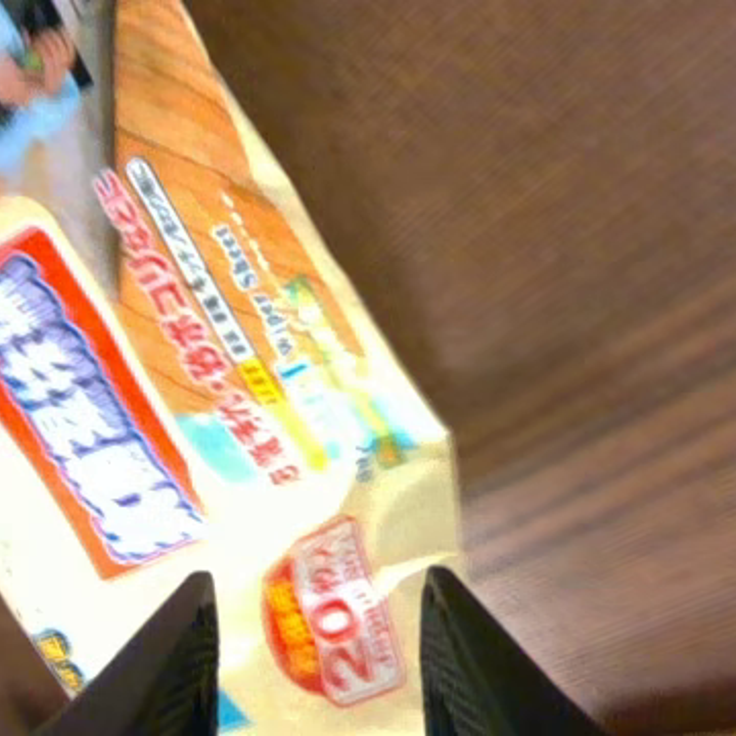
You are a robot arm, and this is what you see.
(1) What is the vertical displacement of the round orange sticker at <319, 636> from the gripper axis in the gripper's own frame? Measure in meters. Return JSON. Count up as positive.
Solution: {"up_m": -0.050}
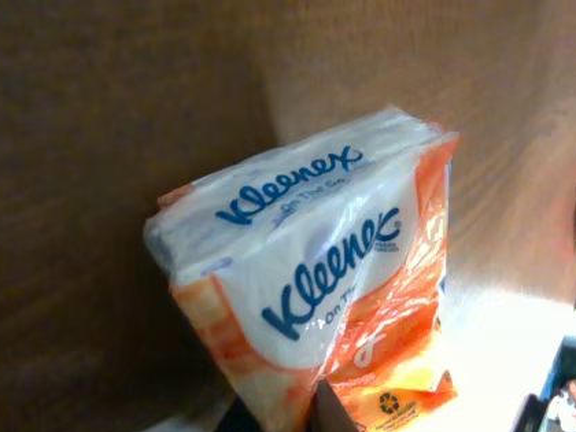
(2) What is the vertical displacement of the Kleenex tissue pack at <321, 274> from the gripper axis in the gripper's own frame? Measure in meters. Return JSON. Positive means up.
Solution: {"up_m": 0.033}
